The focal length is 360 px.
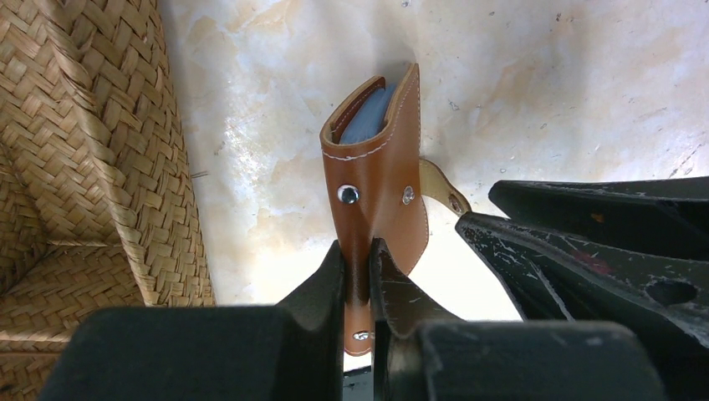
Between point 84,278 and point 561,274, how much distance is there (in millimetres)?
215

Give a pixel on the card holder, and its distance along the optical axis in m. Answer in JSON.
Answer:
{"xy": [377, 188], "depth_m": 0.114}

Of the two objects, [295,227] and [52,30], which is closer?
[52,30]

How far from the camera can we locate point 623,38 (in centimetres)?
15.5

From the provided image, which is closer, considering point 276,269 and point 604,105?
point 604,105

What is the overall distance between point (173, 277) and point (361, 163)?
11.0 centimetres

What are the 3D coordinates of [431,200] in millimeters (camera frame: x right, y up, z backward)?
(39, 0, -198)

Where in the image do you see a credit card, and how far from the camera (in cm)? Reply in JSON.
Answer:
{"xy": [365, 120], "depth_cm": 12.2}

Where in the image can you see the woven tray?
[84,133]

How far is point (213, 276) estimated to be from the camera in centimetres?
22.2

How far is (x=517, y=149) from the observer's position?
0.182m

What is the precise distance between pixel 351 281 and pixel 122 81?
0.327 ft

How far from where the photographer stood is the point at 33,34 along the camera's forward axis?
0.142 m

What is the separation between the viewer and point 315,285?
0.314 ft

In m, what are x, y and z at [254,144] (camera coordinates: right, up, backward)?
(-0.051, 0.027, -0.175)

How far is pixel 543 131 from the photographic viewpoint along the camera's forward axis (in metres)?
0.177

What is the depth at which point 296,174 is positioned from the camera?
7.29 inches

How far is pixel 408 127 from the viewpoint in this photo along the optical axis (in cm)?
14.6

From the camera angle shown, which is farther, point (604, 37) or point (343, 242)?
point (604, 37)

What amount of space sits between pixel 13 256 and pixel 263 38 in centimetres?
16.2
